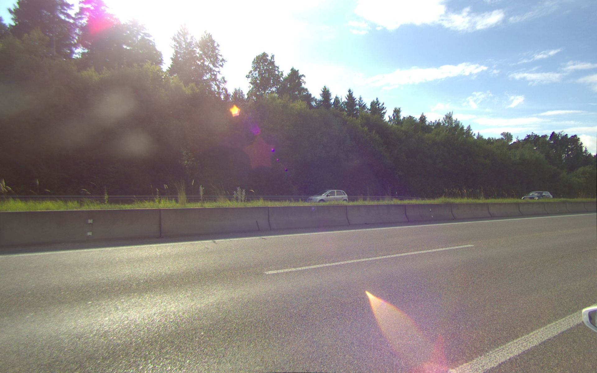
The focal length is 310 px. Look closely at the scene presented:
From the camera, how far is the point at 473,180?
55.6 metres

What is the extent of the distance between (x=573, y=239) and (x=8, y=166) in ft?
114

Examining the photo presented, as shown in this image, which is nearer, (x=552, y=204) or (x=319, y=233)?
(x=319, y=233)

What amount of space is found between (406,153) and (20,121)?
148ft

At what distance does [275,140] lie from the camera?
35.1 m

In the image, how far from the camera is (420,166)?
48738mm

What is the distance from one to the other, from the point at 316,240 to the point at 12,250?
22.9 ft

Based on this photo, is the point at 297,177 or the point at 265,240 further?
the point at 297,177

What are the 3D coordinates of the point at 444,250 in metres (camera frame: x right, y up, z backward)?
(3.50, -1.44, -7.45)

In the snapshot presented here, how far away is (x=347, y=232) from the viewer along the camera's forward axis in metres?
9.93

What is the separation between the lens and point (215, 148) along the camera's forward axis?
1198 inches

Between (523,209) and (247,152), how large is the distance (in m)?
27.0

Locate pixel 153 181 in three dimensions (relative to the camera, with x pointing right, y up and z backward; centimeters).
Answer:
(-1421, 70, -2950)

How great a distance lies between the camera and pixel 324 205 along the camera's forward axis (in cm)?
1209

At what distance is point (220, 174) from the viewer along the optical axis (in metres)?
32.2

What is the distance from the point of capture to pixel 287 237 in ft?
29.3

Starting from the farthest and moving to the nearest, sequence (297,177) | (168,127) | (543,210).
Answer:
1. (297,177)
2. (168,127)
3. (543,210)

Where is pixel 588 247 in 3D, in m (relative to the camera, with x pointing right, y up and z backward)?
(7.73, -1.53, -8.23)

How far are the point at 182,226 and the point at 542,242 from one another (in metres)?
10.5

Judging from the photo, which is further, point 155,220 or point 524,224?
point 524,224

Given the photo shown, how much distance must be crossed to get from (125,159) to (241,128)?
11.4 meters

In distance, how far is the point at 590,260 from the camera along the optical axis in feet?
21.7

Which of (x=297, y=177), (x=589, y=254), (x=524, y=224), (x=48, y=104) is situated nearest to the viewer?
(x=589, y=254)
